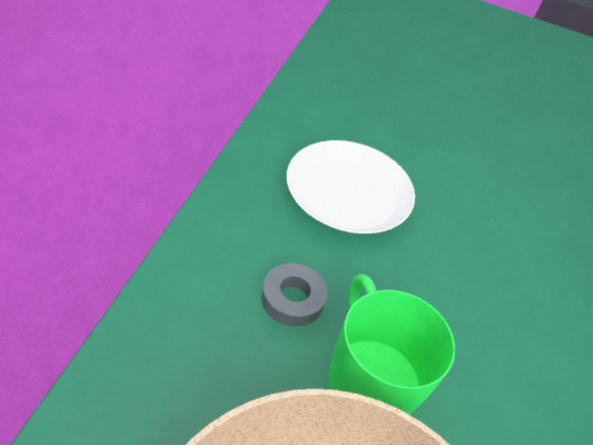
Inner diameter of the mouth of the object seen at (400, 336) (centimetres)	9
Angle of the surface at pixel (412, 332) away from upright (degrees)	3
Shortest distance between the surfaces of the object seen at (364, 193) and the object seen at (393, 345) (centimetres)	10
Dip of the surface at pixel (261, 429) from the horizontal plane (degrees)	83
